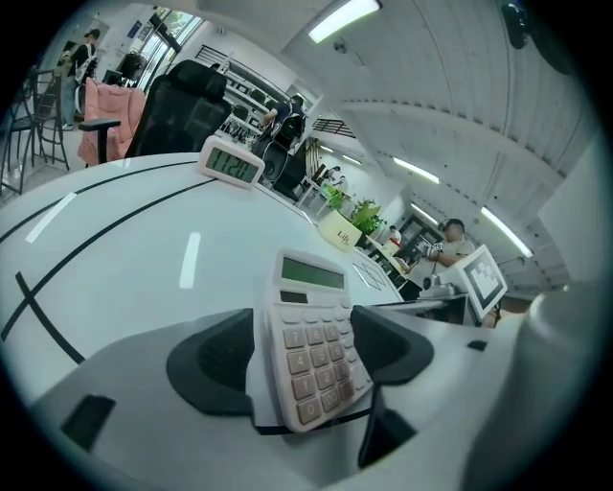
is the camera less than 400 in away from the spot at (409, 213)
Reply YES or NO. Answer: YES
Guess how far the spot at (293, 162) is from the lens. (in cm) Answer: 232.1 cm
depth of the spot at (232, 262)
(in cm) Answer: 14.7 cm
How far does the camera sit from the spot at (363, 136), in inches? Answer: 133.2 in
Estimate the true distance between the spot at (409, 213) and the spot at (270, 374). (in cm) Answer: 640.9 cm
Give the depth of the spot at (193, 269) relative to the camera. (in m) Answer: 0.110 m
